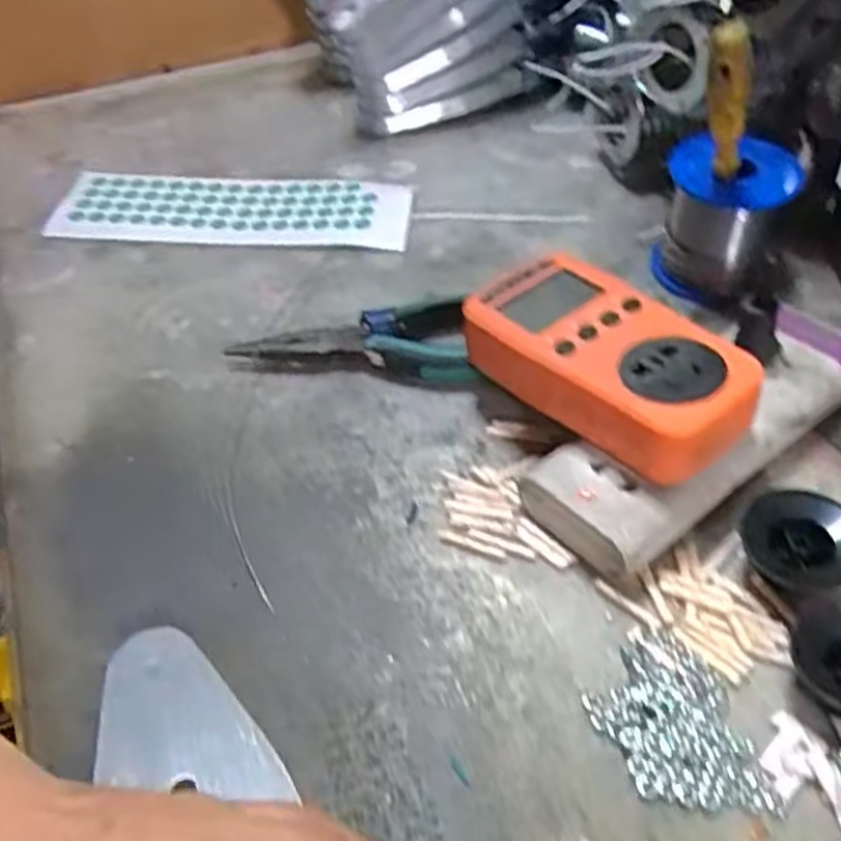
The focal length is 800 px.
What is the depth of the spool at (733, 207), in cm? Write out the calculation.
Opposite edges: (708, 132), (708, 298)
Physical size ~ 9.2 cm
Size in pixels = 298 - 132 = 166 px
Depth = focal length * physical size / size in pixels = 800 * 9.2 / 166 = 44.3 cm
